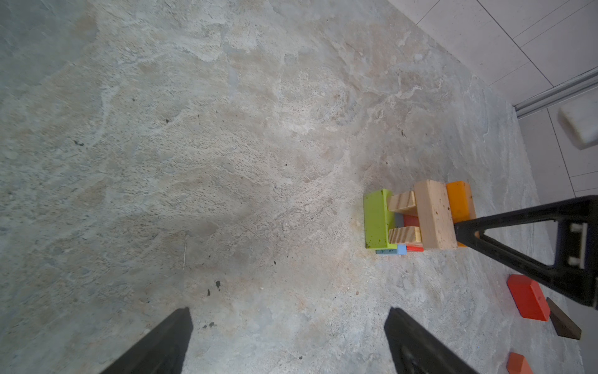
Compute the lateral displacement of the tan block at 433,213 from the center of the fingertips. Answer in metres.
0.131 right
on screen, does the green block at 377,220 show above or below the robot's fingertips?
above
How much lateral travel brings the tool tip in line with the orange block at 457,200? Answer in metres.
0.165 right
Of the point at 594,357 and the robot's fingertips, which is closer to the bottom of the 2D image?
the point at 594,357
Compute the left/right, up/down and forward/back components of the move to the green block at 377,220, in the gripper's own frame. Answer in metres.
0.100 right / 0.036 down / 0.133 forward
